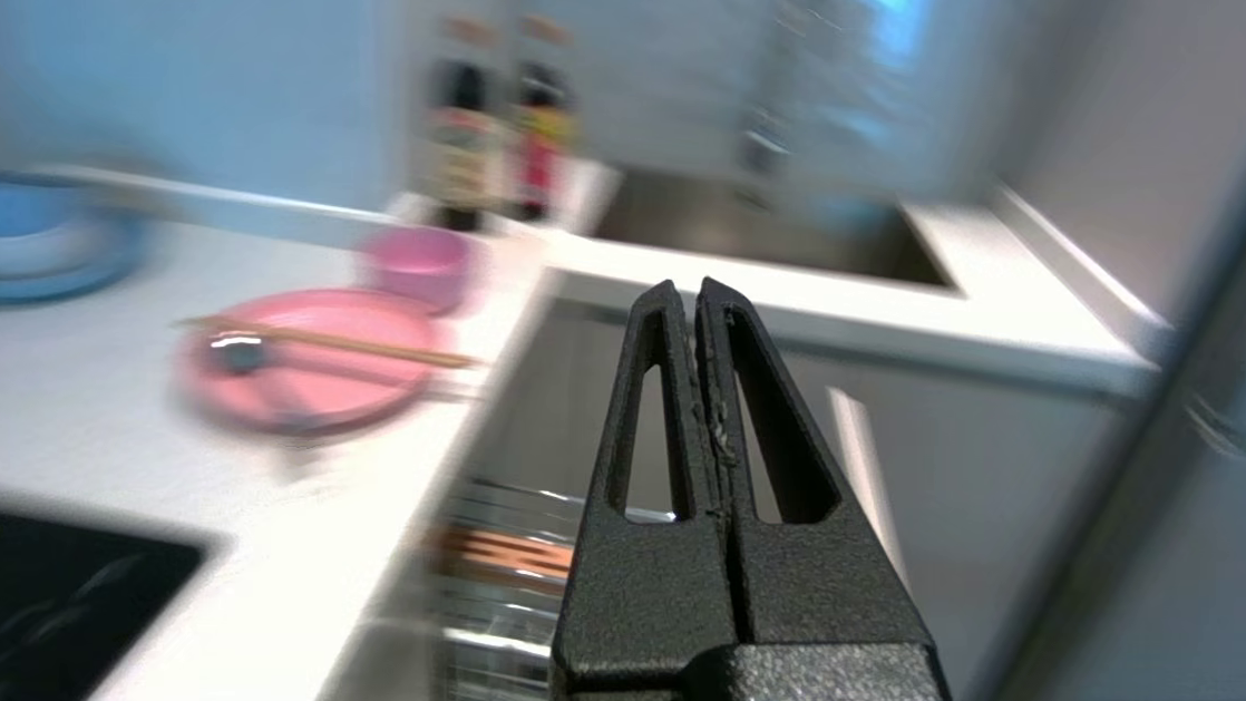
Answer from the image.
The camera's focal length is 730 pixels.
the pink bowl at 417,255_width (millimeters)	108
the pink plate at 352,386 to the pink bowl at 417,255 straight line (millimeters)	197
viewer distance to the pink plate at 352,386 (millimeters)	596
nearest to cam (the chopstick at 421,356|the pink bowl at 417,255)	chopstick
